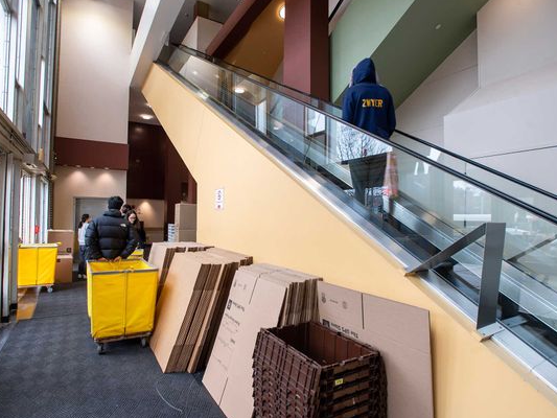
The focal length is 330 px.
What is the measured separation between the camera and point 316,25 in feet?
19.8

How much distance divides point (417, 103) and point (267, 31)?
218 inches

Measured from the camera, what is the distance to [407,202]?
2453 millimetres

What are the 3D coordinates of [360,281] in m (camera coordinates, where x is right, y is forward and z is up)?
(0.54, 2.18, -0.48)

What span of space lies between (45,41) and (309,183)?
811cm

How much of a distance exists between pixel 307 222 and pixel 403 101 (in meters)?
4.58

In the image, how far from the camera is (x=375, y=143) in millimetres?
2599

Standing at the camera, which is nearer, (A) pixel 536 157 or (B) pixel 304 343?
(B) pixel 304 343

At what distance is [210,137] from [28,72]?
3.49 meters

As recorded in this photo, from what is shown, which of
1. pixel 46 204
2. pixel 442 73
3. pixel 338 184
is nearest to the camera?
pixel 338 184

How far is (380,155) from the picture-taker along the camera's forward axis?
255 centimetres

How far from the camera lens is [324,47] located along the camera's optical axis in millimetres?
6118

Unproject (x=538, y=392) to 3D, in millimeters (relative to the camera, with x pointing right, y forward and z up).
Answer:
(1006, 1300, -711)

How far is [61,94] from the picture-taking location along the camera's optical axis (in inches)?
385

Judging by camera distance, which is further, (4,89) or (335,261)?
(4,89)

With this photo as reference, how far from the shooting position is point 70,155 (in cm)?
950

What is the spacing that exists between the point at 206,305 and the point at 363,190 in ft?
5.70

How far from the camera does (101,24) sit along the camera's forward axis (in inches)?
421

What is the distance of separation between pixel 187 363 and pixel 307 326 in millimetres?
1372

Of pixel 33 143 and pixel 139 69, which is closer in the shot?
pixel 33 143

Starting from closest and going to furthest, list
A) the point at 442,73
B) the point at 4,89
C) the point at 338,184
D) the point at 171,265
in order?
1. the point at 338,184
2. the point at 171,265
3. the point at 4,89
4. the point at 442,73

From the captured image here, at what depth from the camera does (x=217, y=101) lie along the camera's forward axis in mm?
5485

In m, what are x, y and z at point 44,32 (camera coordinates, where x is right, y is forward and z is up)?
(-5.22, 7.12, 3.92)
